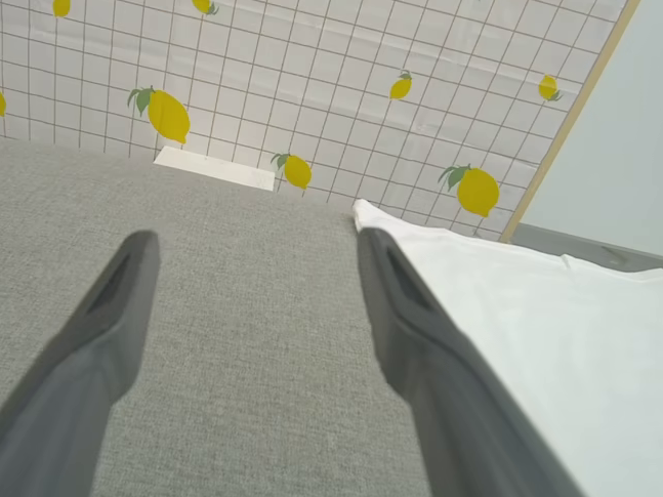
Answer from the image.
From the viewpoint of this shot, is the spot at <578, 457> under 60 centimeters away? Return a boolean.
True
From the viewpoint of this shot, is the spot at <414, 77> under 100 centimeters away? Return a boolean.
True
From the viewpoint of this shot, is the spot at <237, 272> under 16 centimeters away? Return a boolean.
False
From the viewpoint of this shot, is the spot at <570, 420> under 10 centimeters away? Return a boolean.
False
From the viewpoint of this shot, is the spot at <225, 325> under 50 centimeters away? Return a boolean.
True
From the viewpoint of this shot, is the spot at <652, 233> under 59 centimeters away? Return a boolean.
False
